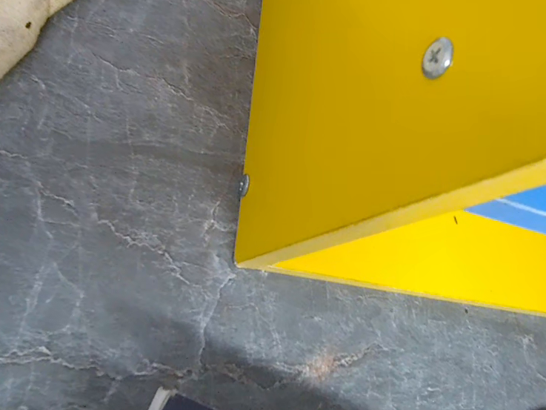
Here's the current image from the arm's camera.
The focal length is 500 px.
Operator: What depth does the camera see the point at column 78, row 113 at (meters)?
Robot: 0.224 m
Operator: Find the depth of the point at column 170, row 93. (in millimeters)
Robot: 245 mm
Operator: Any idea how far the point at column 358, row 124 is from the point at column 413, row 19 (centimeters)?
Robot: 3.5 cm
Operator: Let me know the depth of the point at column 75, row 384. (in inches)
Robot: 8.1 in
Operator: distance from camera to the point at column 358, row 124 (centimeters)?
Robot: 16.2 cm
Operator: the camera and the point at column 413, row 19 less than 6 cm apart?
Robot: Nope
